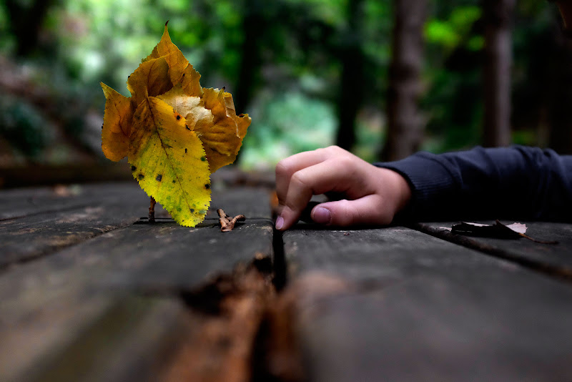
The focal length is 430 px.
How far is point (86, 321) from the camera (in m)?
0.157
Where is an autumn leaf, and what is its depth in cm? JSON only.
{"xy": [171, 131], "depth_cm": 26.8}
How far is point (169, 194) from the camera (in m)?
0.268
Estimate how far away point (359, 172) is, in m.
0.327
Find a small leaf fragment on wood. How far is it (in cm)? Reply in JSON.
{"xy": [495, 231], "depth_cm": 26.7}
